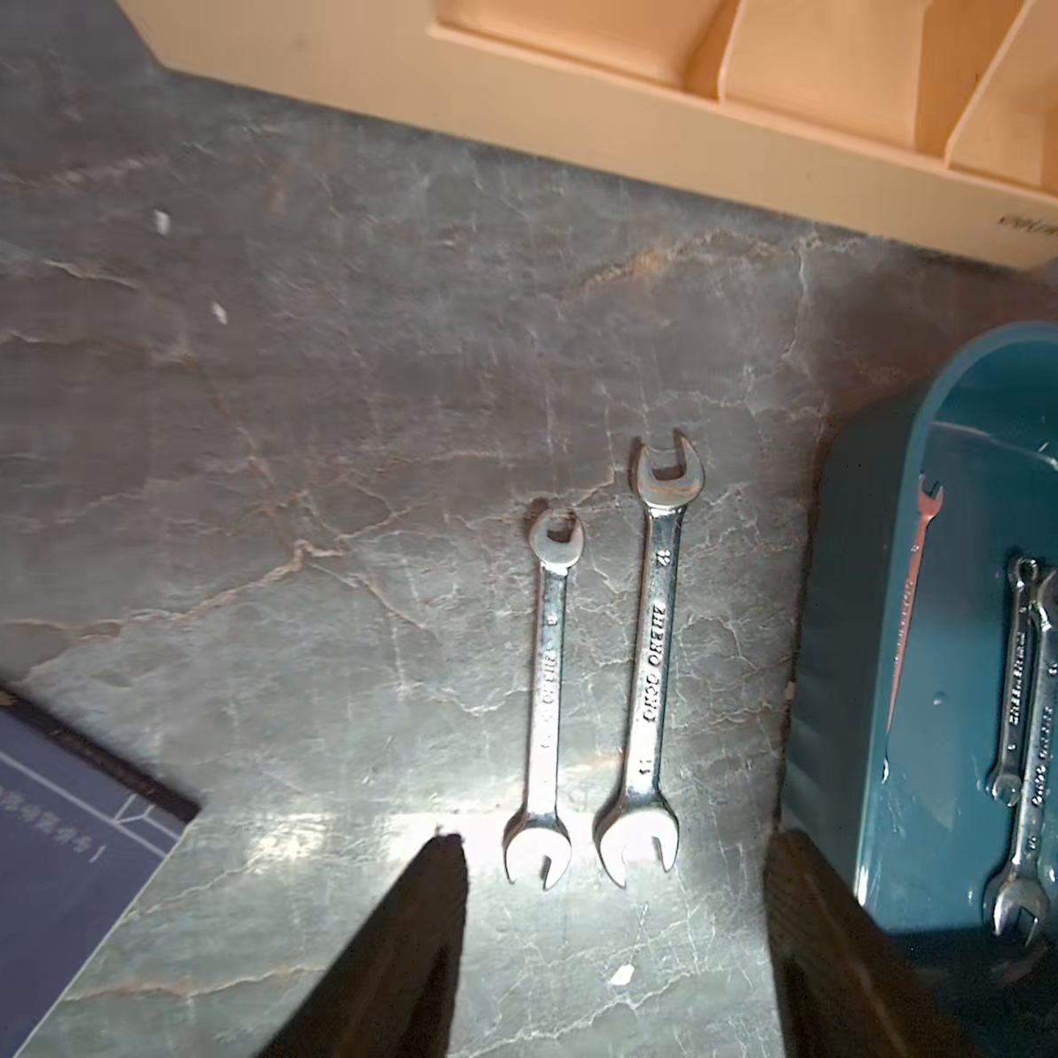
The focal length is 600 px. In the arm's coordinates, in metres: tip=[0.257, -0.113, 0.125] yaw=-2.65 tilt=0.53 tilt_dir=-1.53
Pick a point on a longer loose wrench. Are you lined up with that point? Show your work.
Longer loose wrench: pixel (651, 668)
Spot straight below the gripper: (534, 682)
Gap right in the picture ≈ 0.041 m
Gap up in the picture ≈ 0.003 m
Picture right, in the arm's axes = (cos(yaw), sin(yaw)) = (cos(-2.65), sin(-2.65)) = (-0.882, -0.472)
Picture up, in the arm's axes = (-sin(yaw), cos(yaw)) = (0.472, -0.882)
Move = gap right · picture right + gap up · picture up = 0.041 · (-0.882, -0.472) + 0.003 · (0.472, -0.882) = (-0.035, -0.022) m
Goal = tip + move = (0.257, -0.113) + (-0.035, -0.022) = (0.222, -0.135) m
Distance to move = √((-0.035)² + (-0.022)²) = 0.041 m
Lined up (within 0.02 m)? 0.041 ≥ 0.02, so no
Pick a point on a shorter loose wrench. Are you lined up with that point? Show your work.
Shorter loose wrench: pixel (548, 697)
Spot straight below the gripper: (534, 682)
Gap right in the picture ≈ 0.004 m
Gap up in the picture ≈ -0.005 m
Picture right, in the arm's axes = (cos(yaw), sin(yaw)) = (cos(-2.65), sin(-2.65)) = (-0.882, -0.472)
Picture up, in the arm's axes = (-sin(yaw), cos(yaw)) = (0.472, -0.882)
Move = gap right · picture right + gap up · picture up = 0.004 · (-0.882, -0.472) + (-0.005) · (0.472, -0.882) = (-0.006, 0.003) m
Goal = tip + move = (0.257, -0.113) + (-0.006, 0.003) = (0.251, -0.110) m
Distance to move = √((-0.006)² + 0.003²) = 0.007 m
Lined up (within 0.02 m)? 0.007 < 0.02, so yes
